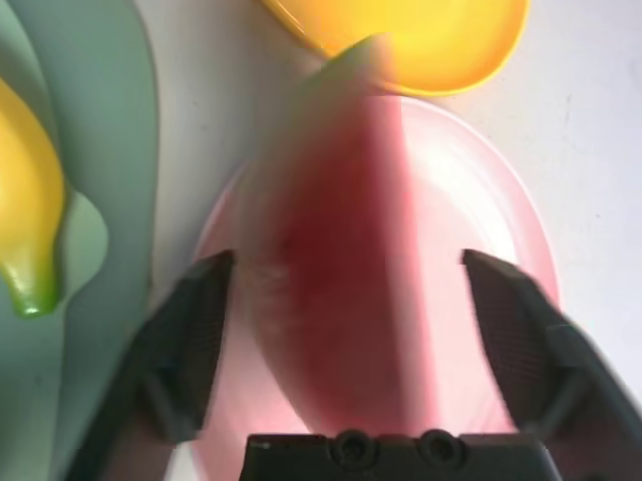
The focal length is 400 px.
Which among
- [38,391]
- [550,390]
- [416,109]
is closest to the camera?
[550,390]

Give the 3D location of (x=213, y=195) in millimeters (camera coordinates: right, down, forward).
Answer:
(-37, -16, 144)

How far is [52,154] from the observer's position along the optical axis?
112mm

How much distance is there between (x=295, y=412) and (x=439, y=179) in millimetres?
119

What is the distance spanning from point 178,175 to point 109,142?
0.024 meters

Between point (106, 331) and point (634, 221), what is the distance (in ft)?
1.008

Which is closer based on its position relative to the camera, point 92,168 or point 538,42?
point 92,168

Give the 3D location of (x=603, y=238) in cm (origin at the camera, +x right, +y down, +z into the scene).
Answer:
(17.6, -0.1, 24.0)

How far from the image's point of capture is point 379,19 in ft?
0.581

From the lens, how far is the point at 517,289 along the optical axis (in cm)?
9.5

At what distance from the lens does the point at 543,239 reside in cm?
20.9

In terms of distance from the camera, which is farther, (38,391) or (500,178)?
(500,178)

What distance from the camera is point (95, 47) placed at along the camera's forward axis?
0.426 feet

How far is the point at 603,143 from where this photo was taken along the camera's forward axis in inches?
9.89

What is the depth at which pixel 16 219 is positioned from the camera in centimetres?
10.8

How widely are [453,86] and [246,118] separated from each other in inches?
3.99

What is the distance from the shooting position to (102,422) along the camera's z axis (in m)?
0.068

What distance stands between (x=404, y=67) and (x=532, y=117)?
8.9 centimetres

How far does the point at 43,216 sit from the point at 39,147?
19 millimetres

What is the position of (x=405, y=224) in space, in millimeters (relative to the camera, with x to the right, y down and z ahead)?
(40, -7, 174)

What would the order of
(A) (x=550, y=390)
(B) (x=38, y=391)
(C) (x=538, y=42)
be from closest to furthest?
(A) (x=550, y=390) → (B) (x=38, y=391) → (C) (x=538, y=42)

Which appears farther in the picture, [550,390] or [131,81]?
[131,81]

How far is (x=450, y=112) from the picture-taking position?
7.20 inches
